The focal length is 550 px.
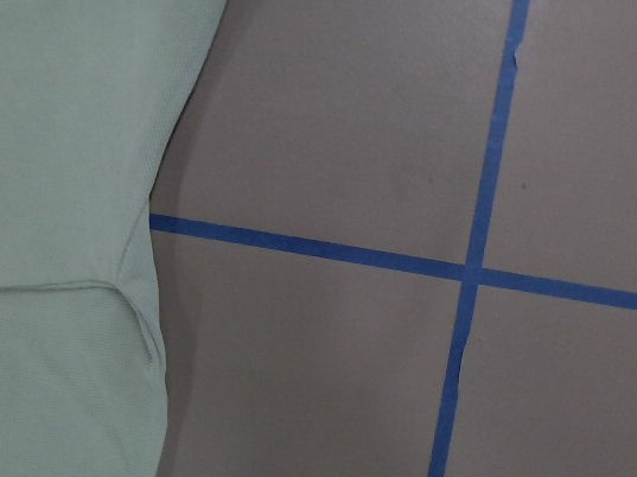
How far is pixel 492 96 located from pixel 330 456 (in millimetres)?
237

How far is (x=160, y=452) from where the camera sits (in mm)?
332

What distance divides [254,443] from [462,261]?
0.166 m

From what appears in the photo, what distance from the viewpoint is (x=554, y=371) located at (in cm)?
32.2

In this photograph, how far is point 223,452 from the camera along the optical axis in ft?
1.091

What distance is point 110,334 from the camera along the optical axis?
1.092 feet

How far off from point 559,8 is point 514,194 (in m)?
0.114

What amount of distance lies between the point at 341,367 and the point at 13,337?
7.84 inches

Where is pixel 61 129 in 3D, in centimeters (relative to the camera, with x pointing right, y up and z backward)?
(-15.6, 6.6, -33.8)

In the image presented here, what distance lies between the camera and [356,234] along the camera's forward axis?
0.330m

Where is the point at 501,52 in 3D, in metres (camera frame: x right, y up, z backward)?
(0.109, 0.111, -0.326)

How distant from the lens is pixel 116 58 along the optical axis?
0.336 meters

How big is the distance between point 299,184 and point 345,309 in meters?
0.080

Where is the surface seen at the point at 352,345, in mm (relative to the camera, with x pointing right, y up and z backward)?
(21, -65, -329)

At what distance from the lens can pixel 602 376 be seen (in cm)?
32.0

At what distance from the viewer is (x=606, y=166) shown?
321 mm

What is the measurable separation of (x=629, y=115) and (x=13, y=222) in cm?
37.5

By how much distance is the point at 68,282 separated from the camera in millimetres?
335
